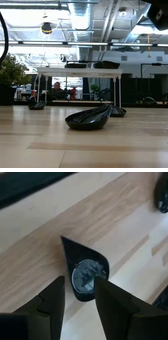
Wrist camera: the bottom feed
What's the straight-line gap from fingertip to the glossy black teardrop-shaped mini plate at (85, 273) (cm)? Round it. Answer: Approx. 5 cm.
